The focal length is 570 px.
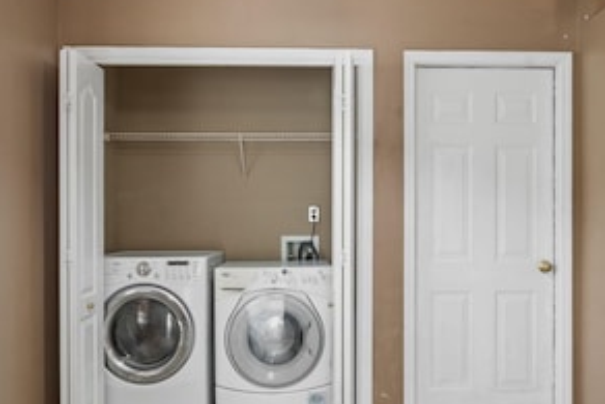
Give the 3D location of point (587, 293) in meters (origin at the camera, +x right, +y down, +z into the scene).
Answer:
(1.47, 0.47, 2.84)

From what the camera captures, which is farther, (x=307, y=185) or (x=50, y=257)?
(x=307, y=185)

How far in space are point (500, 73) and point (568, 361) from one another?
1577mm

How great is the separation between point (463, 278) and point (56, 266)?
6.94 feet

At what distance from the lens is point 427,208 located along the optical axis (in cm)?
301

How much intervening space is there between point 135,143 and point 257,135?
78 centimetres

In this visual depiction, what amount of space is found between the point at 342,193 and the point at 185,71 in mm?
1515

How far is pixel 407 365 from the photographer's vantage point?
294 cm

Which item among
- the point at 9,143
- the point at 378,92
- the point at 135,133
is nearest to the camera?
the point at 9,143

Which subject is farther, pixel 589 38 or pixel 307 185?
pixel 307 185

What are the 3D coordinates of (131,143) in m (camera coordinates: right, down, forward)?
(-1.07, -0.36, 3.63)

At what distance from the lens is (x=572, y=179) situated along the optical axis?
2.94 meters

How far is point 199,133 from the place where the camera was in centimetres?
359

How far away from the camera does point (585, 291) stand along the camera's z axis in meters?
2.86

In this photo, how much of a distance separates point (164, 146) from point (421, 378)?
2096 millimetres

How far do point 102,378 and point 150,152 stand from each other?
1.39 m

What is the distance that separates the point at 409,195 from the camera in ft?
9.71

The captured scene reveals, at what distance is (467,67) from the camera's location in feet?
9.92

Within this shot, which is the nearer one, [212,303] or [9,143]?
[9,143]

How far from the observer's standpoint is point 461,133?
3.02 metres

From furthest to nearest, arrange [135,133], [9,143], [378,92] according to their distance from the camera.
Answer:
[135,133] → [378,92] → [9,143]

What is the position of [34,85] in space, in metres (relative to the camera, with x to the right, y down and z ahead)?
(-1.26, -0.54, 2.74)

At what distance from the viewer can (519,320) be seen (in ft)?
9.84
